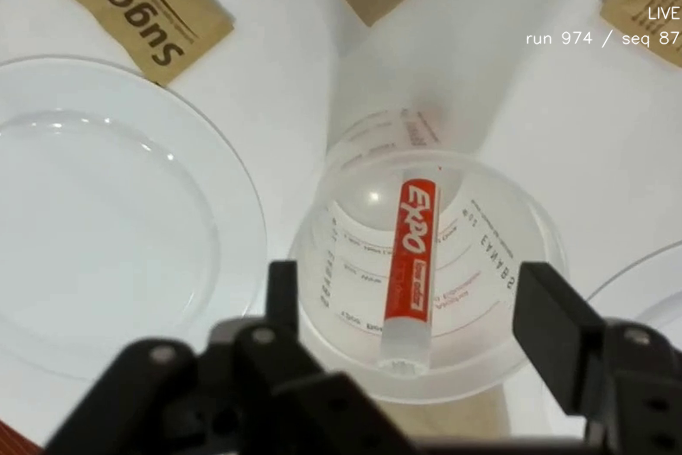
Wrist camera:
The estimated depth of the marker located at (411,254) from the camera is 24 centimetres.
